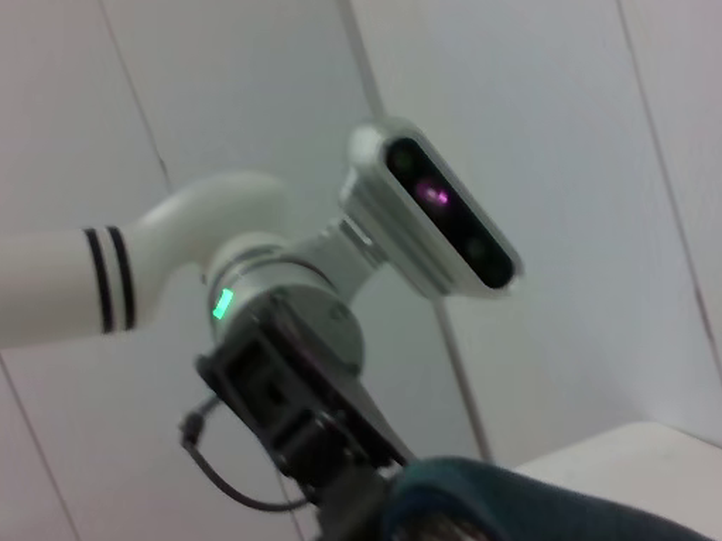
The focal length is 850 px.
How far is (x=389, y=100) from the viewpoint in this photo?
4.777 ft

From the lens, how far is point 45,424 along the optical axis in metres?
1.536

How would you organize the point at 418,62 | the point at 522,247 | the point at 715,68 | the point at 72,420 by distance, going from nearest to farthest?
the point at 715,68 < the point at 522,247 < the point at 418,62 < the point at 72,420

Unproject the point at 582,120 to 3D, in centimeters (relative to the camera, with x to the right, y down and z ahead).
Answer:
(19.6, -13.2, 76.1)

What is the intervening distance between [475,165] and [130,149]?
0.722 m

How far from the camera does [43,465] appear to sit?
1.548 m

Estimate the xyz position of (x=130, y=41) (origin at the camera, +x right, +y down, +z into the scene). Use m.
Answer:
(-0.390, -0.387, 1.478)

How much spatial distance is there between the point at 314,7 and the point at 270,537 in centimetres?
96.8

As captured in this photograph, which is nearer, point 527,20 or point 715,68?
point 715,68

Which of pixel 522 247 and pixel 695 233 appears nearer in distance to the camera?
pixel 695 233

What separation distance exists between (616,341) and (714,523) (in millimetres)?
244

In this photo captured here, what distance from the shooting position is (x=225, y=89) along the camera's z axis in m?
1.502

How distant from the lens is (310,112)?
151.9 cm

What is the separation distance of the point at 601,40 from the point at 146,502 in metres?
1.225

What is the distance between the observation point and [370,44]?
1455mm

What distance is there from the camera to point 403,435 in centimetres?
158.8

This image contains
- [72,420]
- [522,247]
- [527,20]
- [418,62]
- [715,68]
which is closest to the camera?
[715,68]

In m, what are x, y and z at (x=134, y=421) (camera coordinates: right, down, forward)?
(-0.410, 0.275, 1.553)

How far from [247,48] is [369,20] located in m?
0.225

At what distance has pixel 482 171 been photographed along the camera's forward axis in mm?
1003

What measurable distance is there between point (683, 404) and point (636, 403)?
8.6 cm

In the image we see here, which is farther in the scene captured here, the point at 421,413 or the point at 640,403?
the point at 421,413

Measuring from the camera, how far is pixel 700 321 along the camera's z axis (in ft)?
2.300
